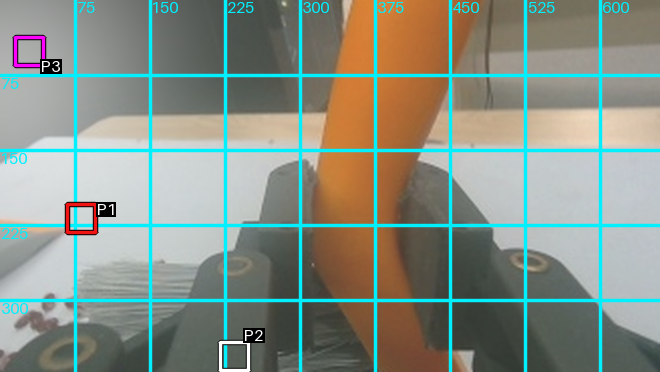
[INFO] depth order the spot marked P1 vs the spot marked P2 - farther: the spot marked P1
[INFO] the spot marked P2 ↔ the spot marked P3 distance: 1451 mm
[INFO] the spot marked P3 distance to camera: 1190 mm
